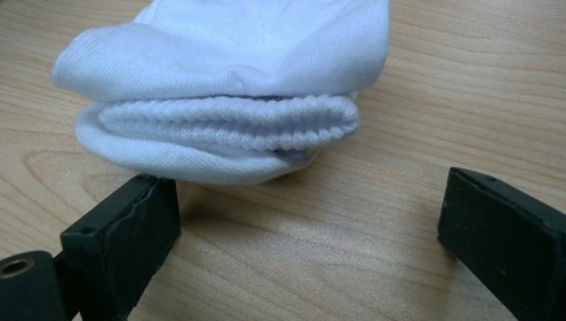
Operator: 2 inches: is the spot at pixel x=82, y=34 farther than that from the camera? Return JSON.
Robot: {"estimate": true}
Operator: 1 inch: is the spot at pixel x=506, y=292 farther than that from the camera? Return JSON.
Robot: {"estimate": true}
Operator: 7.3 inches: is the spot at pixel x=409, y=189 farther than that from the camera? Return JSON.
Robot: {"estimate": false}
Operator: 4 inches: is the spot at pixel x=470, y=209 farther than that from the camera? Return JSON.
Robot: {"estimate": false}
